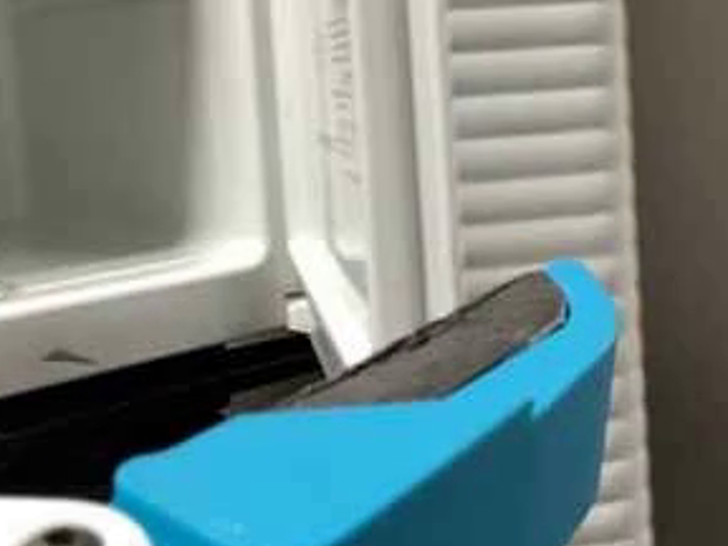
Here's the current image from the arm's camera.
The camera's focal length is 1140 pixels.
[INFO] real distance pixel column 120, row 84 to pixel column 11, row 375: 0.202m
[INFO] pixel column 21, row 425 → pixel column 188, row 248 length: 0.130m
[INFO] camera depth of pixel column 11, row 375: 0.455m
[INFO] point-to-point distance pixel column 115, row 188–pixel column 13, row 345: 0.183m
